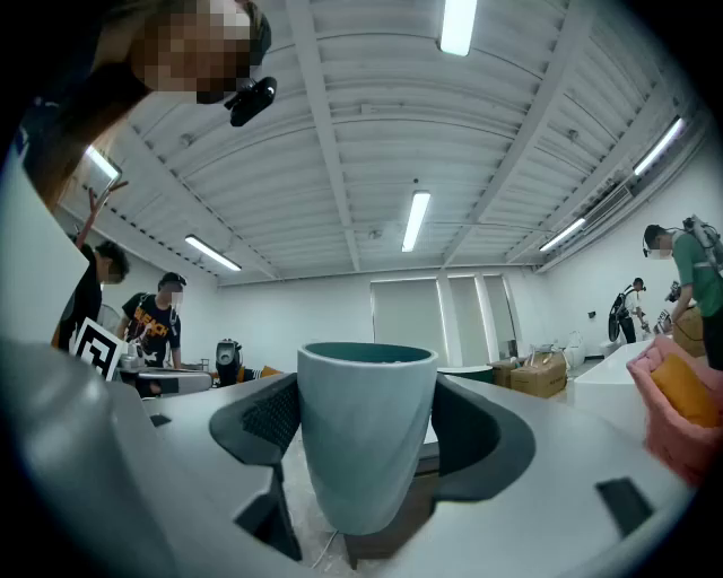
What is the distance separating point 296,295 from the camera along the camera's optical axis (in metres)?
4.212

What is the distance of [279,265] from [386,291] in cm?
276.1

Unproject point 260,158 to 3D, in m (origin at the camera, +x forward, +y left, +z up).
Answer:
(1.500, 1.183, 1.509)

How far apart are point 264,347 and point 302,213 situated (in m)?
3.358

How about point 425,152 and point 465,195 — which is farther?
point 465,195

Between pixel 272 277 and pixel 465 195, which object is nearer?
pixel 465 195

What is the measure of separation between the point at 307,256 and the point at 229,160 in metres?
2.426

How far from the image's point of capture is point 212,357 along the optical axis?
3.802 m

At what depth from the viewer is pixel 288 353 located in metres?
3.787

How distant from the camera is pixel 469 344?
3744 mm

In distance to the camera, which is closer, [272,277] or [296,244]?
[296,244]

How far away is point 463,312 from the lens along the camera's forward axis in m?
3.989

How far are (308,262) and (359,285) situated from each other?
1.355 meters

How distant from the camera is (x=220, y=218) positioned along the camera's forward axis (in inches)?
88.54

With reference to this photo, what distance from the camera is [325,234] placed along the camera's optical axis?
9.847 ft

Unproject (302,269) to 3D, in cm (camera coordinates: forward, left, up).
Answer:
(415.7, 154.5, 51.8)

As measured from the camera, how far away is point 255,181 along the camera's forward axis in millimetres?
1778
